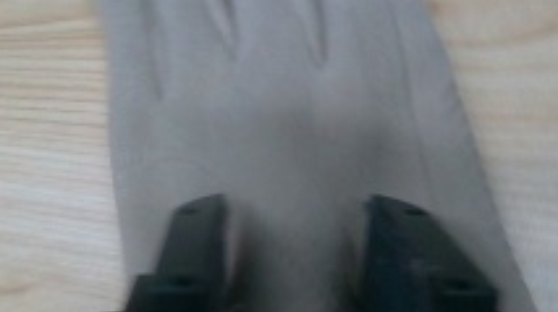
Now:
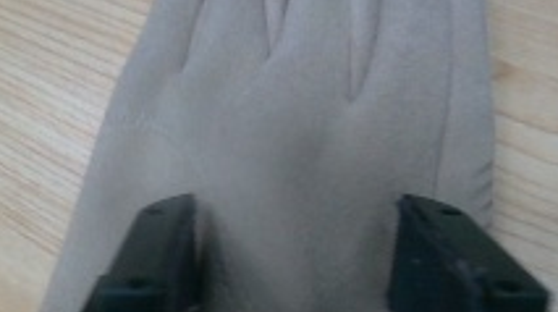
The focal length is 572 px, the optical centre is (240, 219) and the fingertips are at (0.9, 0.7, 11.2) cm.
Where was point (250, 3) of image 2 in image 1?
[197, 19]
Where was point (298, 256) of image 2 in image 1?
[324, 222]
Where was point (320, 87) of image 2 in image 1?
[291, 65]
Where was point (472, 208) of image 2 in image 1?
[454, 131]
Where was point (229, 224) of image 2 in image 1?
[258, 213]
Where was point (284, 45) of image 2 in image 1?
[245, 43]
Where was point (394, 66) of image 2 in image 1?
[346, 25]
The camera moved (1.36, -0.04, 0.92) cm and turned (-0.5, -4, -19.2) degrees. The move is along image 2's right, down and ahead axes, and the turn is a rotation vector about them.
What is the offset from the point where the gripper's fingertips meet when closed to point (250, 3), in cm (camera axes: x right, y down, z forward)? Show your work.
Match in image 1: (197, 19)
Lens distortion: small
With the camera's turn undone = (197, 19) rotated by (0.5, 4, 19.2) degrees = (305, 17)
Parallax in x = 305 - 250 = 55 px
Pixels from centre = 305 - 240 = 65 px
Depth = (focal length * move right - pixels from centre * move ahead) / parallax = (572 * 1.36 - 65 * 0.92) / 55 = (777.92 - 59.8) / 55 = 718.12 / 55 = 13.1 cm
Right of the camera = (x - centre x) * depth / focal length = (250 - 240) * 13.1 / 572 = 0.2 cm
Down from the camera = (y - centre y) * depth / focal length = (3 - 219) * 13.1 / 572 = -4.9 cm
Offset = (right, down, depth) - fingertips = (0.2, -4.9, 13.1) - (0.9, 0.7, 11.2) = (-0.7, -5.6, 1.9) cm
Between the fingers? no
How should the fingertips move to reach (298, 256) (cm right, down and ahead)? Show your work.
Match in image 1: (324, 222)
Lens distortion: small
With the camera's turn undone = (324, 222) rotated by (0.5, 4, 19.2) degrees = (360, 252)
Parallax in x = 360 - 298 = 62 px
Pixels from centre = 360 - 240 = 120 px
Depth = (focal length * move right - pixels from centre * move ahead) / parallax = (572 * 1.36 - 120 * 0.92) / 62 = (777.92 - 110.4) / 62 = 667.52 / 62 = 10.8 cm
Right of the camera = (x - centre x) * depth / focal length = (298 - 240) * 10.8 / 572 = 1.1 cm
Down from the camera = (y - centre y) * depth / focal length = (256 - 219) * 10.8 / 572 = 0.7 cm
Offset = (right, down, depth) - fingertips = (1.1, 0.7, 10.8) - (0.9, 0.7, 11.2) = (0.2, 0.0, -0.4) cm
Between the fingers? yes
